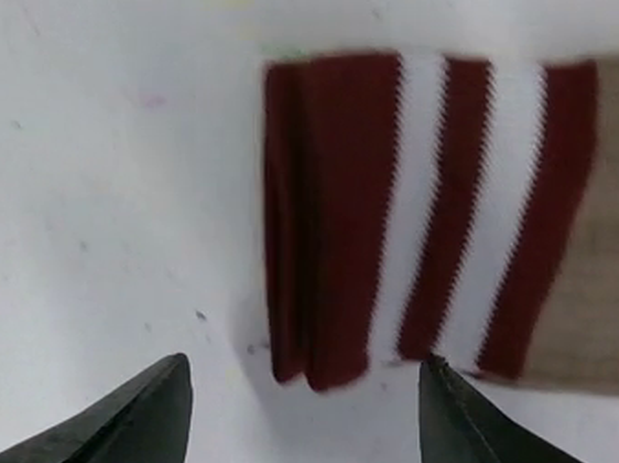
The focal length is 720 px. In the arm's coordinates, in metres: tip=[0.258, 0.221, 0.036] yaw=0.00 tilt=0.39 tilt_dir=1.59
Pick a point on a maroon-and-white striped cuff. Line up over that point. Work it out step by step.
Maroon-and-white striped cuff: at (425, 174)
Spot straight below the gripper: (306, 327)
Error right in the image ≈ 0.026 m
Error up in the image ≈ 0.037 m
Image right, in the arm's axes = (cos(yaw), sin(yaw)) = (cos(0.00), sin(0.00)) = (1.000, 0.000)
Image up, in the arm's axes = (-sin(yaw), cos(yaw)) = (0.000, 1.000)
Move = error right · image right + error up · image up = 0.026 · (1.000, 0.000) + 0.037 · (0.000, 1.000) = (0.026, 0.037) m
New position = tip + move = (0.258, 0.221) + (0.026, 0.037) = (0.284, 0.258) m
Distance to move = √(0.026² + 0.037²) = 0.045 m
Lined up to begin with (within 0.02 m)? 0.045 ≥ 0.02, so no
